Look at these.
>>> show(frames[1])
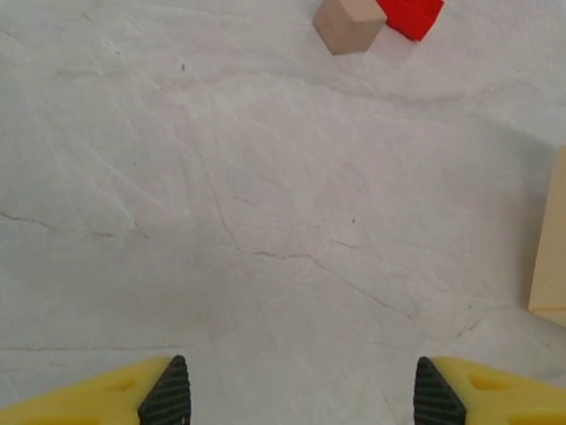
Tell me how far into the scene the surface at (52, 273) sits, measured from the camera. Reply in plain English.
The surface at (52, 273) lies at roughly 8.3 inches from the camera.
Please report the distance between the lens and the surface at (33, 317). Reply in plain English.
The surface at (33, 317) appears at a camera distance of 7.9 inches.
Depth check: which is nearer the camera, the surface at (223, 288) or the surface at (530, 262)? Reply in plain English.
Of the surface at (223, 288) and the surface at (530, 262), the one in front from the camera's view is the surface at (223, 288).
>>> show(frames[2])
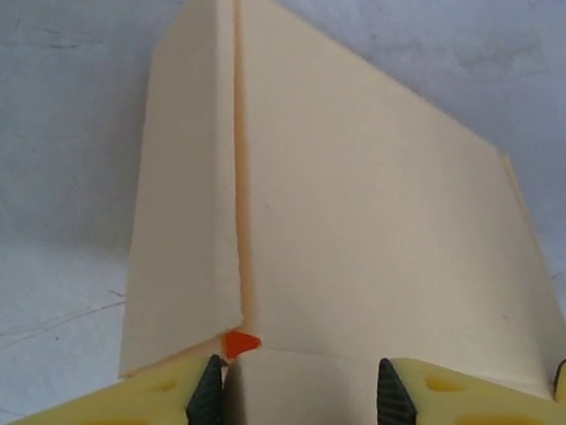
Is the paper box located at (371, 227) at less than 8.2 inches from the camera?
Yes
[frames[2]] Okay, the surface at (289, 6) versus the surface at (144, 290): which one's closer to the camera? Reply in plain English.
The surface at (289, 6) and the surface at (144, 290) differ in depth, and the closer of them is the surface at (144, 290).
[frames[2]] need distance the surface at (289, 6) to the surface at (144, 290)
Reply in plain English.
A string stretched from the surface at (289, 6) to the surface at (144, 290) would measure 5.4 inches.
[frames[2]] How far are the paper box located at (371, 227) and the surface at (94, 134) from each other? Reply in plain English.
The Euclidean distance from the paper box located at (371, 227) to the surface at (94, 134) measures 3.5 inches.
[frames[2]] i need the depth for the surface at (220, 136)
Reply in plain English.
Along the camera's viewing axis, the surface at (220, 136) is 4.3 inches out.
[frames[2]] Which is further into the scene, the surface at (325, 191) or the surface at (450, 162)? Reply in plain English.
For the surface at (325, 191) versus the surface at (450, 162), the deeper object is the surface at (450, 162).
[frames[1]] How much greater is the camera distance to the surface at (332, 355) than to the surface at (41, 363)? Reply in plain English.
Along the optical axis, the surface at (332, 355) lies beyond the surface at (41, 363) by 1.5 inches.
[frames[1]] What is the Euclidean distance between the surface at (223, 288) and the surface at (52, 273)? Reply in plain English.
Measured in 3D, the distance from the surface at (223, 288) to the surface at (52, 273) is 2.8 inches.
